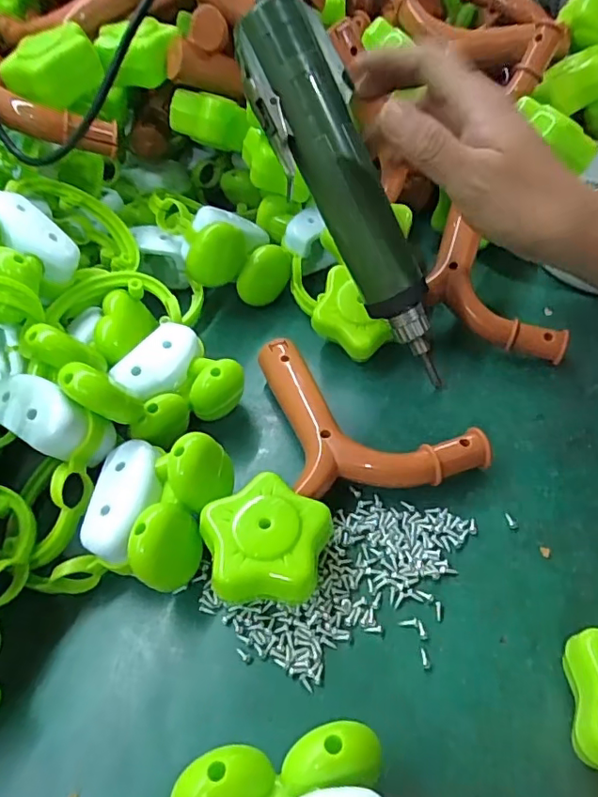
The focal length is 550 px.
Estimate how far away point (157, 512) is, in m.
0.278
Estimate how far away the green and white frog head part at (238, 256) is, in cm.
43.4
